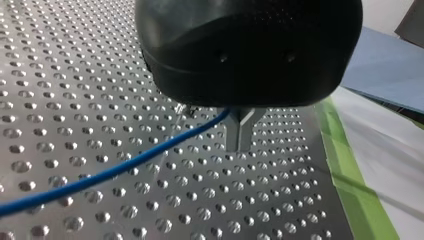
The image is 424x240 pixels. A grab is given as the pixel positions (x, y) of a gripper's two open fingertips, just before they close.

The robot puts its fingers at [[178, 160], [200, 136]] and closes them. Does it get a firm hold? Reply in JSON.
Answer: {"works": true}

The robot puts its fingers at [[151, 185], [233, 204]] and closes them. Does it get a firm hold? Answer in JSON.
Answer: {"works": false, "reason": "misses"}

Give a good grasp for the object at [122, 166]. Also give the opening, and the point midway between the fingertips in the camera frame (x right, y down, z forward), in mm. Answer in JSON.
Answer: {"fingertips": [[176, 148], [202, 169]], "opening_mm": 23, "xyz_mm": [-17, 19, 199]}

